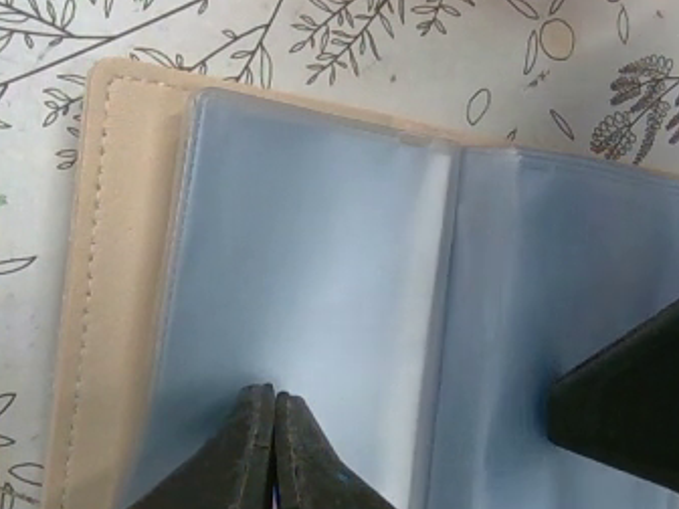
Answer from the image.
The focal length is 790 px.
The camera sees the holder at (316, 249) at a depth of 15 centimeters.
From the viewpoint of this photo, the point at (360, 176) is 16 centimeters away.
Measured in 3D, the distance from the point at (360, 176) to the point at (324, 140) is 1 centimeter.
